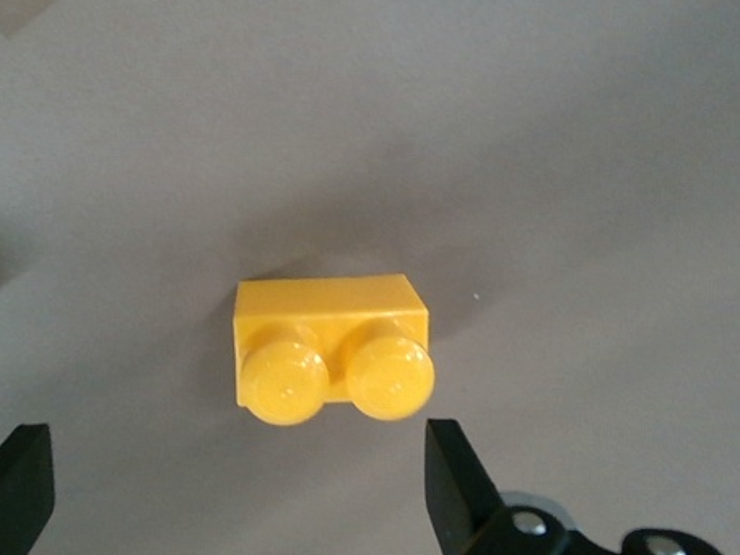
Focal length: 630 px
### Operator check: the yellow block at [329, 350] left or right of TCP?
Right.

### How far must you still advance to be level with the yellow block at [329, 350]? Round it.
~4 centimeters.

